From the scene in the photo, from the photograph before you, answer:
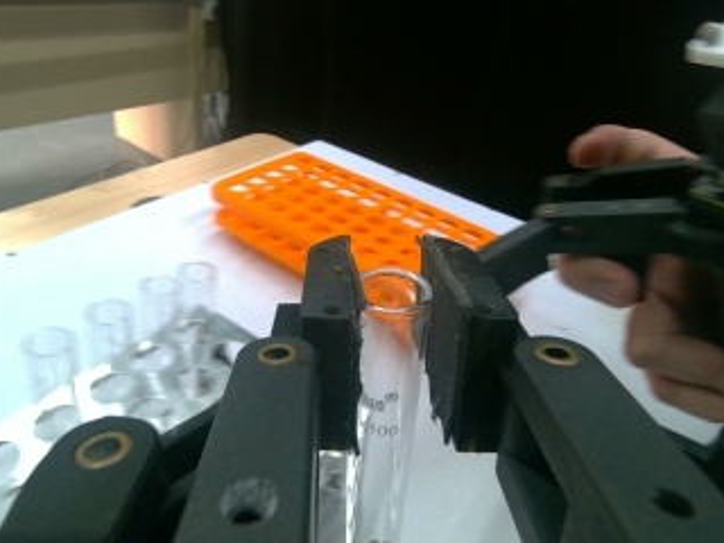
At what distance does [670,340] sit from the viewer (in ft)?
0.683

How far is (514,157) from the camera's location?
1112mm

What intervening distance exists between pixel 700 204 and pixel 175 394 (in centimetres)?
21.2

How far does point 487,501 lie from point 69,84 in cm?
163.9

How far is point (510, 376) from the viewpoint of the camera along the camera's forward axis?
0.079 meters

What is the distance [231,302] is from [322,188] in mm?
133

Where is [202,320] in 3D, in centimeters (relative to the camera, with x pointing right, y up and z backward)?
(-7.8, -2.4, -23.5)

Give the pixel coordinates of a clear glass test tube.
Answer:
(385, 374)

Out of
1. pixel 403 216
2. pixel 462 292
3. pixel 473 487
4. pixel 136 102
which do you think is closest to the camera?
pixel 462 292

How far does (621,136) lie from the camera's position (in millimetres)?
226

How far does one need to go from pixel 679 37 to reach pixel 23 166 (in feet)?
6.866

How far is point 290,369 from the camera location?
2.80 inches

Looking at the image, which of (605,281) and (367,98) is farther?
(367,98)

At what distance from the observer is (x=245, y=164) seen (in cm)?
60.8

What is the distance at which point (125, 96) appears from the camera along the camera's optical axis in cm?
157.2

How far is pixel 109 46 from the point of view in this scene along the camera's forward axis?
4.786 ft

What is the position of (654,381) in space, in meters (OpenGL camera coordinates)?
(0.129, -0.048, -0.222)

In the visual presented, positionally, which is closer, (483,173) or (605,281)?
(605,281)
